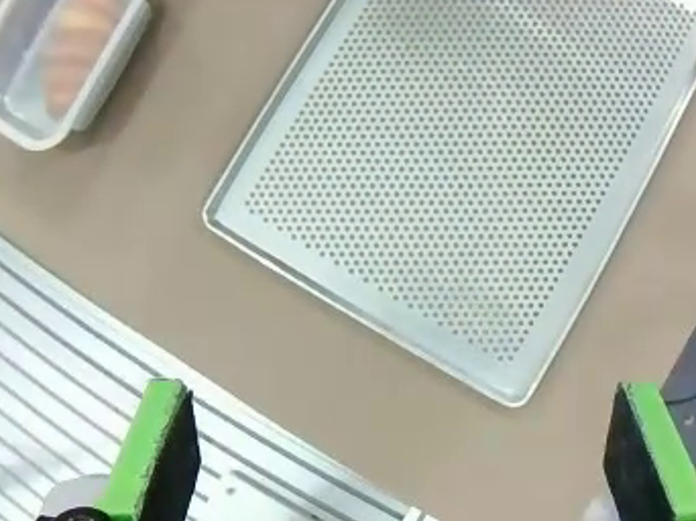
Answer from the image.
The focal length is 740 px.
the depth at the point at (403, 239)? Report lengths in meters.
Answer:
It's roughly 0.598 meters from the lens.
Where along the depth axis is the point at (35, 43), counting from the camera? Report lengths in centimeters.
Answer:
Approximately 64.0 centimeters.
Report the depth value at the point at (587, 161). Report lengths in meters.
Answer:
0.581 meters, roughly.
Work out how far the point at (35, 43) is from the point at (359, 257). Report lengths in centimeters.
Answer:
Roughly 36.9 centimeters in a straight line.
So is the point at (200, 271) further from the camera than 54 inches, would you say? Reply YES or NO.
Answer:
NO
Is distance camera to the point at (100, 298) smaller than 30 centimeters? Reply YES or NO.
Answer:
NO
